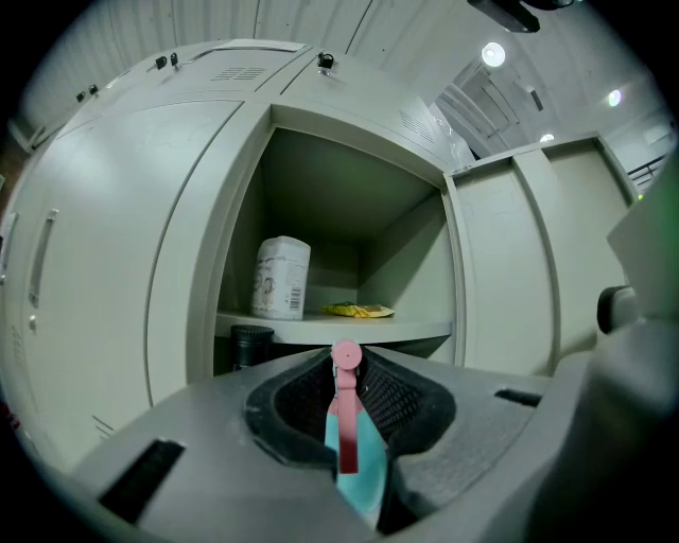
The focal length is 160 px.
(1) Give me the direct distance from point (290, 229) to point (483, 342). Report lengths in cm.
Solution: about 50.6 cm
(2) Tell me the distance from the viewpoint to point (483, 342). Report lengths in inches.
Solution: about 5.5 in
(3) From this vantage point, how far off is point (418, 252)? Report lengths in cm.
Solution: about 30.4 cm
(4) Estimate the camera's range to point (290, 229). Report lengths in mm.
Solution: about 472 mm
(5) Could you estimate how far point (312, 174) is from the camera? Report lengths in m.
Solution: about 0.251 m
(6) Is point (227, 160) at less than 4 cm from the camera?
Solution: no
